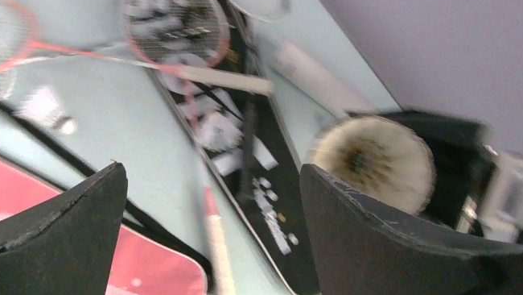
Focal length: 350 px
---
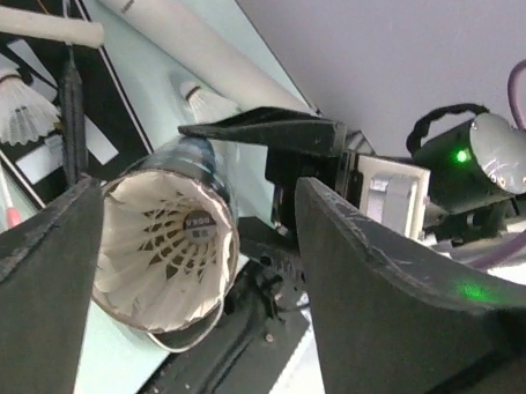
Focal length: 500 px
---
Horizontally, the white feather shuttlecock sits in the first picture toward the right.
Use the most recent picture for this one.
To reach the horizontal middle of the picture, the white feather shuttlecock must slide right.
